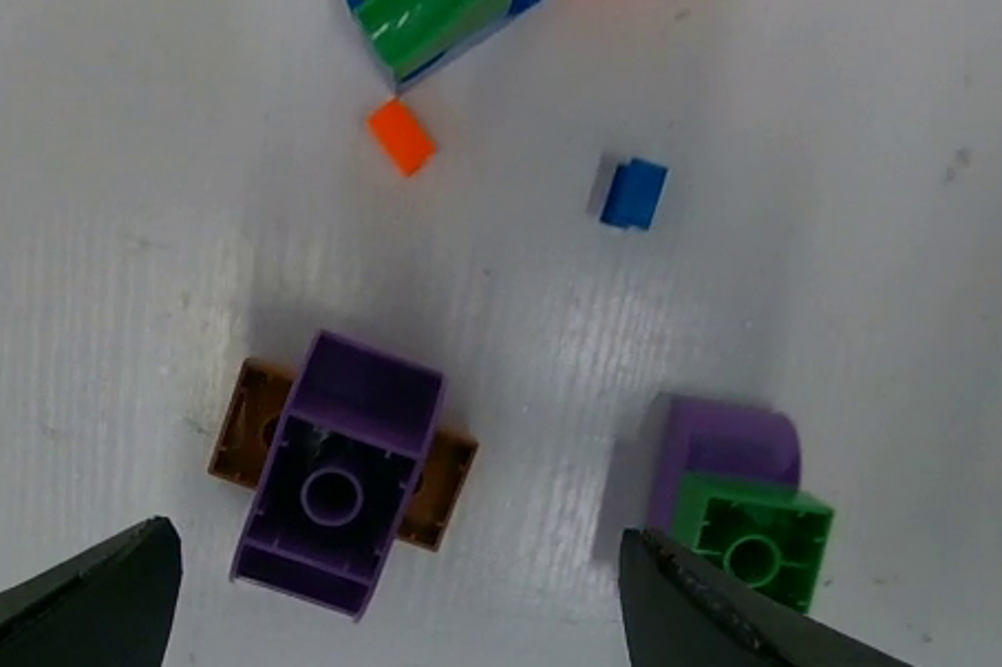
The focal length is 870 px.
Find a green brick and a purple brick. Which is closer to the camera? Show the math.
Green brick: pixel (760, 531), depth ≈ 20.3 cm
Purple brick: pixel (354, 436), depth ≈ 18.3 cm
Compare the depths: 18.3 < 20.3
Closer to the camera: purple brick
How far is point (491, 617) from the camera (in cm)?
24.7
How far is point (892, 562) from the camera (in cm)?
24.8
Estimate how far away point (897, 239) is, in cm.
22.8
